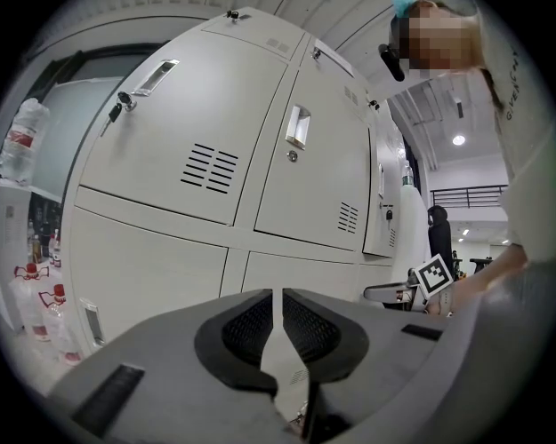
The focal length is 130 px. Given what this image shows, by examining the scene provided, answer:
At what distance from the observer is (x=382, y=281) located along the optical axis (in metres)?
0.396

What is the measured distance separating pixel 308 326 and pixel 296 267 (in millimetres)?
156

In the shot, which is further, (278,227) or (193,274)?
(278,227)

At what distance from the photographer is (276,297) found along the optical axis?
8.35 inches

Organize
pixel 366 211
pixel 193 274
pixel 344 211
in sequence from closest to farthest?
pixel 193 274 < pixel 344 211 < pixel 366 211

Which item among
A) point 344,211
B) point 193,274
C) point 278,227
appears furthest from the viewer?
point 344,211

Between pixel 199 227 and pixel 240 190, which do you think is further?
pixel 240 190

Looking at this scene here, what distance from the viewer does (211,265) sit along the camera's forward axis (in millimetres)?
168

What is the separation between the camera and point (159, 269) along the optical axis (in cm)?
13.7

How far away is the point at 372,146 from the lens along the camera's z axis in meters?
0.350

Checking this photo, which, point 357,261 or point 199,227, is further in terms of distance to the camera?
point 357,261

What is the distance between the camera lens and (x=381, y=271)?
1.256ft

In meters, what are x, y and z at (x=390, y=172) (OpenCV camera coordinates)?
(0.440, -0.191, 0.413)

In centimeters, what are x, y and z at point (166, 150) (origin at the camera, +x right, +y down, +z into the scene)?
(-15.2, -9.8, 13.8)

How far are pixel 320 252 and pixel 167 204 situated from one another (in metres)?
0.264

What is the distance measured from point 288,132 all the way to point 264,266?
0.783 ft

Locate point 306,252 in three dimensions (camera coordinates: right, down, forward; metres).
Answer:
(0.052, 0.056, 0.237)

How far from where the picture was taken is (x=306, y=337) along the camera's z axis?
73 millimetres

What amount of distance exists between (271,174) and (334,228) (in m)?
0.167

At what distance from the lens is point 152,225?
0.134 m

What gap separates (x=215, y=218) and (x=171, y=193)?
2.72 inches

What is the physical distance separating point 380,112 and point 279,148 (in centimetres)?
67.7

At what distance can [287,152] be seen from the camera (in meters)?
0.218
